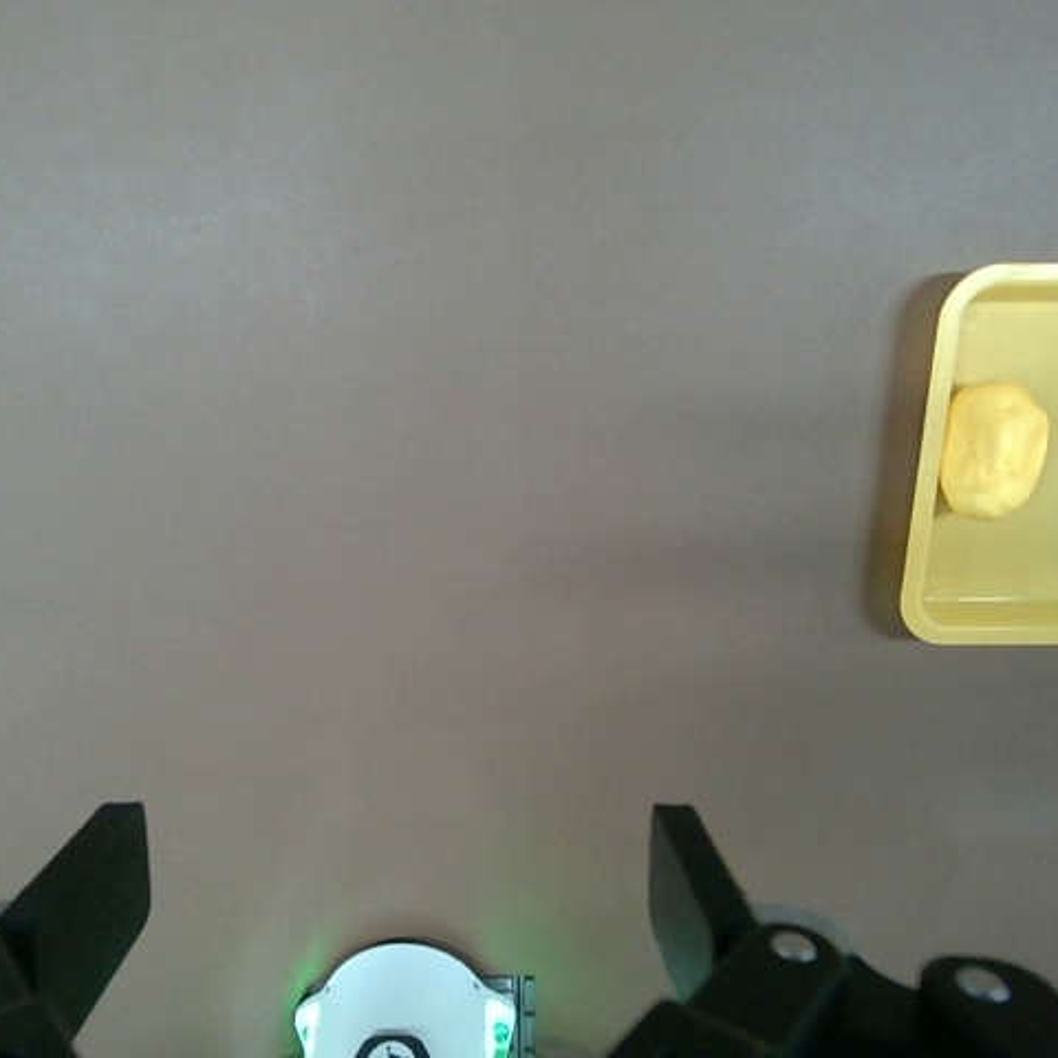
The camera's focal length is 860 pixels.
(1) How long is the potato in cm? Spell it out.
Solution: Nine centimetres
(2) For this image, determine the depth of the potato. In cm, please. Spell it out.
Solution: Fifty-six centimetres
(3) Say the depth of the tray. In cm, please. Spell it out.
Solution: Sixty-two centimetres
